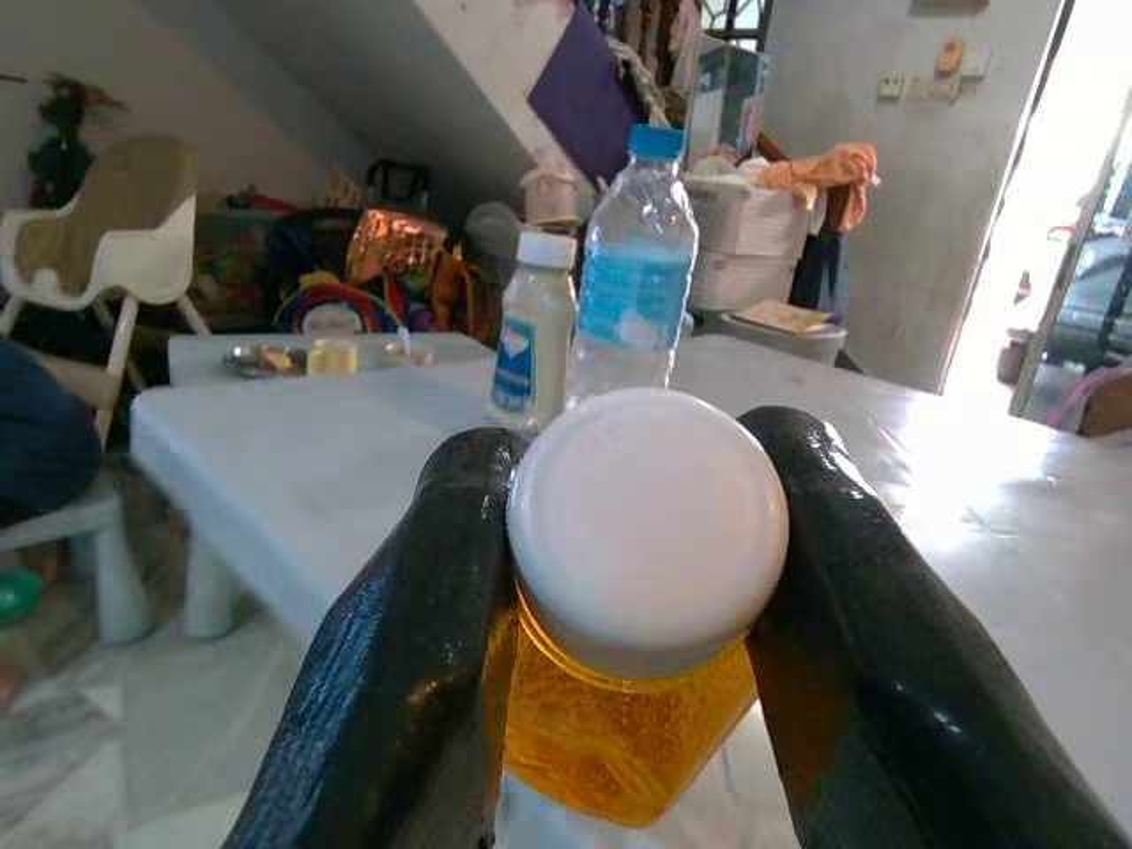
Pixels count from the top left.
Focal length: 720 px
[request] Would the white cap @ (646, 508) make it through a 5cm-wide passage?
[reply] yep
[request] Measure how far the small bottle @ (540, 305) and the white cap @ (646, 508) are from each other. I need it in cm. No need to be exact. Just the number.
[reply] 40
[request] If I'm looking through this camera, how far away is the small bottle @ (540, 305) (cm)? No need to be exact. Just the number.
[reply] 46
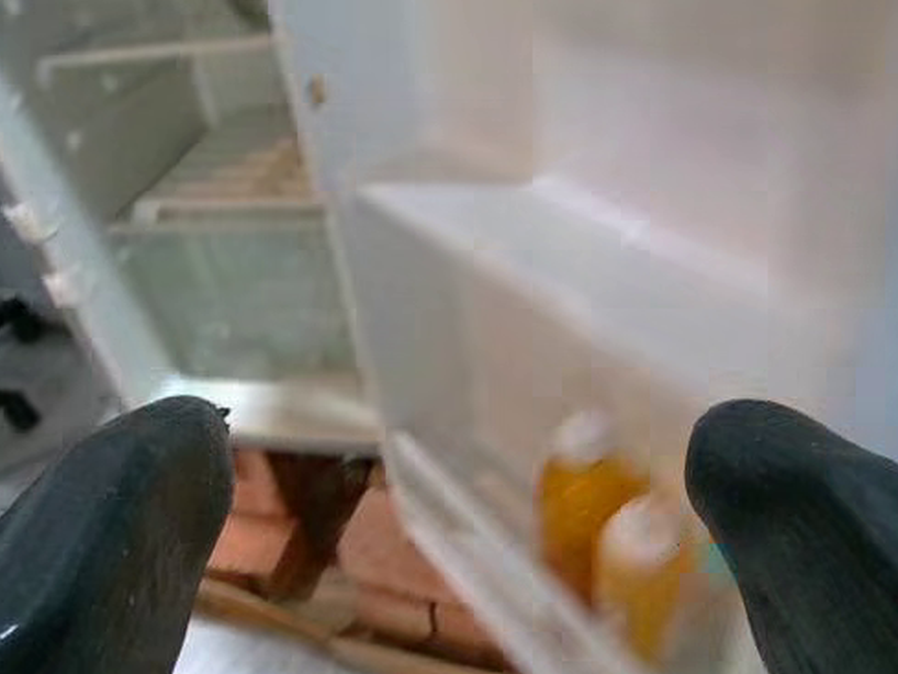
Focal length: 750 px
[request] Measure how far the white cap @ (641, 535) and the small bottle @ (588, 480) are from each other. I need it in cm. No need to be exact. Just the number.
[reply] 5
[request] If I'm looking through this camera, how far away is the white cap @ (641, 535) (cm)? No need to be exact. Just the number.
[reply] 43
